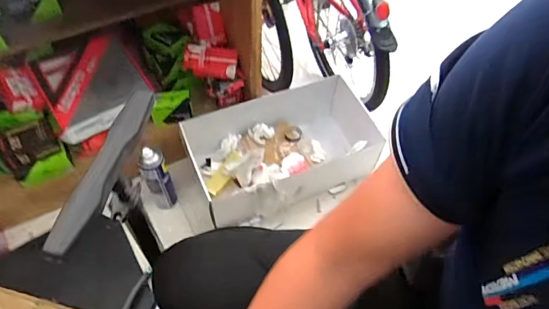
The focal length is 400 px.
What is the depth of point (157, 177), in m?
1.025
